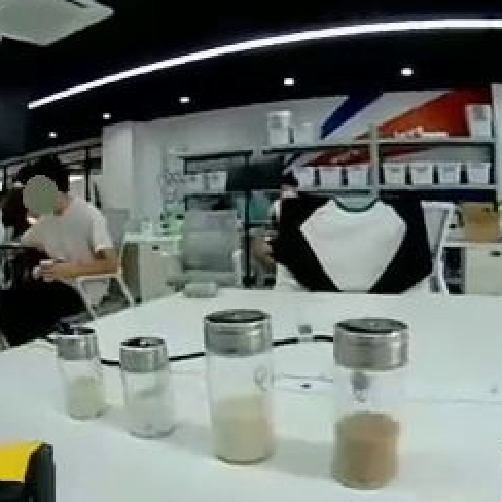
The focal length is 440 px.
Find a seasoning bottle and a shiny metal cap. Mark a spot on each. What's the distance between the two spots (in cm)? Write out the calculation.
Seasoning bottle: pixel (239, 348), depth ≈ 31.5 cm
Shiny metal cap: pixel (369, 344), depth ≈ 28.0 cm
Gap across the image ≈ 8.9 cm
Depth gap = 31.5 - 28.0 = 3.5 cm
Straight-line distance = √(gap across the image² + depth gap²) = √(8.9² + 3.5²) = 9.6 cm
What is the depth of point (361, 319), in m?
0.32
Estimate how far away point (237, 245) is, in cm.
349.1
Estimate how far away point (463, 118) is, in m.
4.62
